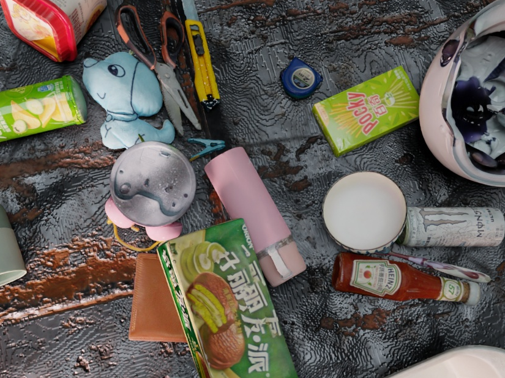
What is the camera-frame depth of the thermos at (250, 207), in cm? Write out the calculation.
Opposite edges: (220, 153), (291, 278)
Actual size across the view: about 20.1 cm
Size in pixels = sqrt((291 - 220)^2 + (278 - 153)^2) = 144 px
Focal length: about 560 px
Distance = focal length * actual size / size in pixels = 560 * 20.1 / 144 = 78.2 cm
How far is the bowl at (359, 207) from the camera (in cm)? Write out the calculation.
Opposite edges: (322, 212), (407, 212)
Actual size across the view: about 12.1 cm
Size in pixels = 407 - 322 = 85 px
Distance = focal length * actual size / size in pixels = 560 * 12.1 / 85 = 79.7 cm
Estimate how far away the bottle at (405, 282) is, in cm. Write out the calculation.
Opposite edges: (332, 270), (480, 294)
Actual size across the view: about 21.3 cm
Size in pixels = sqrt((480 - 332)^2 + (294 - 270)^2) = 150 px
Distance = focal length * actual size / size in pixels = 560 * 21.3 / 150 = 79.5 cm
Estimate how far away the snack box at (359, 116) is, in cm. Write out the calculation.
Opposite edges: (322, 132), (415, 89)
Actual size across the view: about 15.6 cm
Size in pixels = sqrt((415 - 322)^2 + (132 - 89)^2) = 102 px
Distance = focal length * actual size / size in pixels = 560 * 15.6 / 102 = 85.6 cm
